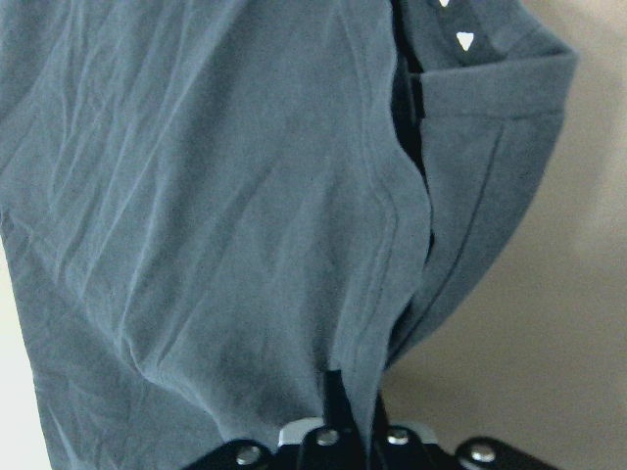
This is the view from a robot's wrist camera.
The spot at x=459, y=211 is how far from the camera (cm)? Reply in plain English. The spot at x=459, y=211 is at a depth of 17.4 centimeters.
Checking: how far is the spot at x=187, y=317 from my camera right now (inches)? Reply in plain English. The camera is separated from the spot at x=187, y=317 by 9.9 inches.
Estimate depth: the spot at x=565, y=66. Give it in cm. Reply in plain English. From the viewpoint of this photo, the spot at x=565, y=66 is 16.0 centimeters away.
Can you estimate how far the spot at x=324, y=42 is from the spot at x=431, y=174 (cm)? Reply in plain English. A straight line from the spot at x=431, y=174 to the spot at x=324, y=42 would be 8.0 centimeters long.
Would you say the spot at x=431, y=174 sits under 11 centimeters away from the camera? no
